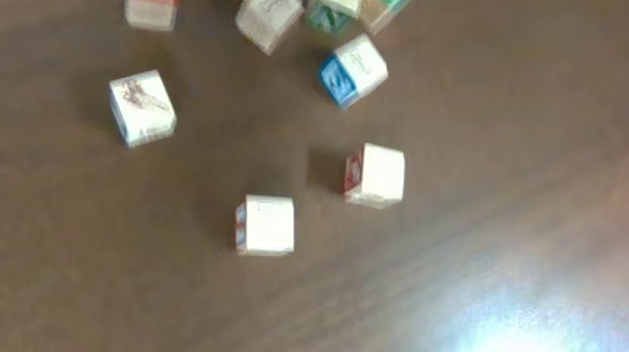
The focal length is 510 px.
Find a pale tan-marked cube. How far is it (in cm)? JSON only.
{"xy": [264, 213], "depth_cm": 31.1}
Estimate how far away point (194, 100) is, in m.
0.344
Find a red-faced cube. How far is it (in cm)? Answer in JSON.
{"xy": [154, 17], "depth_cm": 33.3}
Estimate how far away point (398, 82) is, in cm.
39.5
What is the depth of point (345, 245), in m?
0.357
